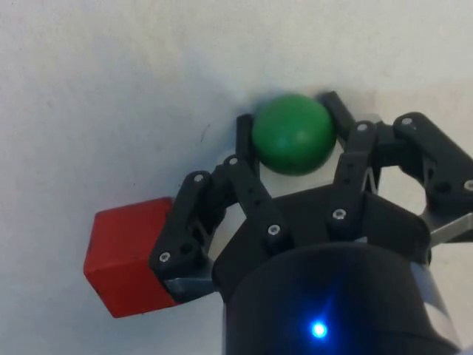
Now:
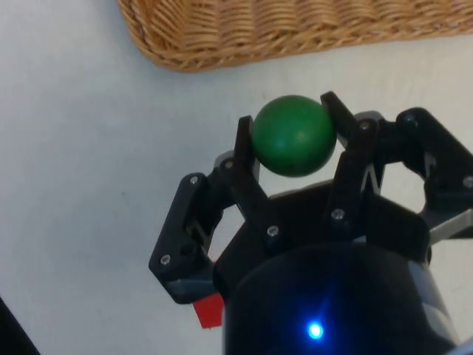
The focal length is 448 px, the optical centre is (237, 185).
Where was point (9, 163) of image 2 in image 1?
out of view
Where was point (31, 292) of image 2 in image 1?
out of view
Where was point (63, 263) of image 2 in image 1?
out of view
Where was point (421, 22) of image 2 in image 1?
out of view
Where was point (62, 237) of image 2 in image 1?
out of view
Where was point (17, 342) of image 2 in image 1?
out of view
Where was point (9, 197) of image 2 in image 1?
out of view
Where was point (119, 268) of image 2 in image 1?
out of view
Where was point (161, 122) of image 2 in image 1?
out of view
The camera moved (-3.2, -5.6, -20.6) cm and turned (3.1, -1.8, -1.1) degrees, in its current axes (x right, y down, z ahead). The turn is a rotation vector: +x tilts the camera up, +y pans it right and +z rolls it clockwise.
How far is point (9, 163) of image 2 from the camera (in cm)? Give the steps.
Match in image 1: out of view, so can't triangulate
Depth ~ 41.2 cm
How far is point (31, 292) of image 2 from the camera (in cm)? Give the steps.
Match in image 1: out of view, so can't triangulate
Depth ~ 51.5 cm
